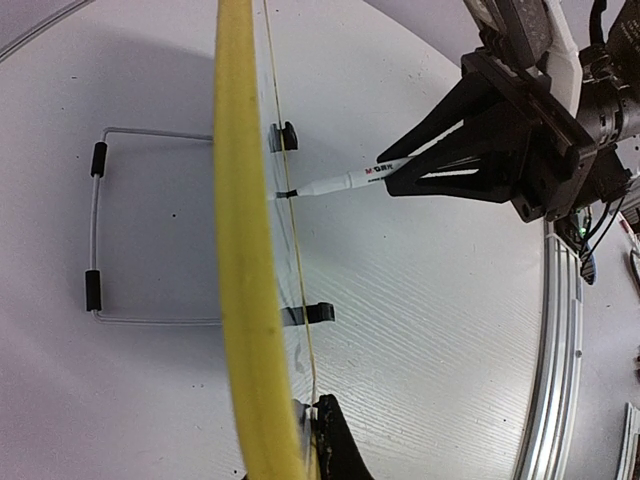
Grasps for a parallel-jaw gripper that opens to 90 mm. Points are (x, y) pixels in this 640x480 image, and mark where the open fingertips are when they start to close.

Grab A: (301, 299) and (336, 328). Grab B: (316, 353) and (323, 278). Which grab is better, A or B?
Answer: B

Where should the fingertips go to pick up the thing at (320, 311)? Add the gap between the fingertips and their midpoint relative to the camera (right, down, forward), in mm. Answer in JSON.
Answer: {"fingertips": [[317, 291], [320, 337]], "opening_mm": 36, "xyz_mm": [6, 61, 255]}

